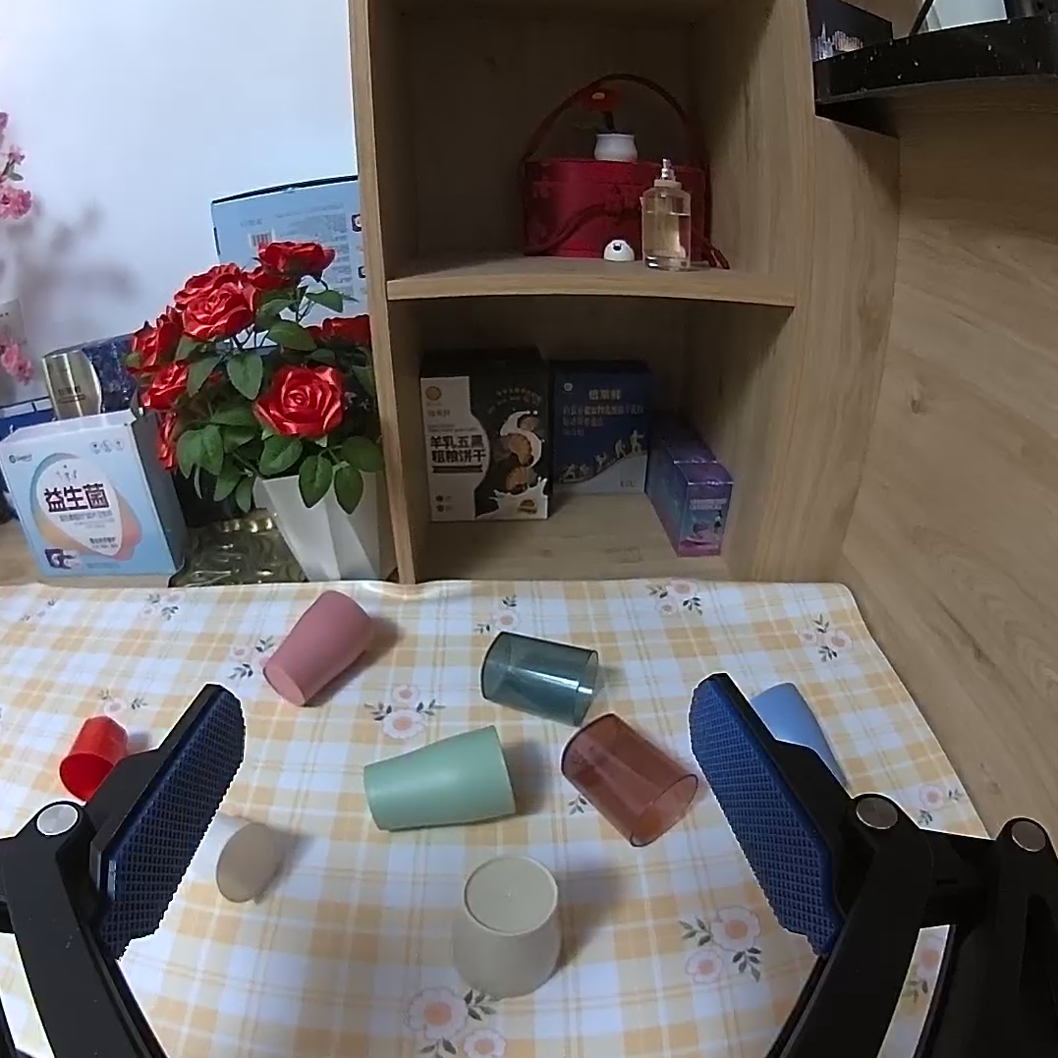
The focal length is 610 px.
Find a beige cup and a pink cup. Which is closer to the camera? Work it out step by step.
Beige cup: at (508, 925), depth: about 26.8 cm
Pink cup: at (319, 647), depth: about 55.1 cm
Depths: 26.8 < 55.1
Closer to the camera: beige cup
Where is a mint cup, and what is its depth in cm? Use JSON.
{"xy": [439, 780], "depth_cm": 40.9}
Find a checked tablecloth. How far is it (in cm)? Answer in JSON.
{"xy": [314, 1038], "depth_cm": 27.9}
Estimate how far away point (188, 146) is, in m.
0.745
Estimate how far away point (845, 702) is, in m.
0.499
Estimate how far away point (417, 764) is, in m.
0.420
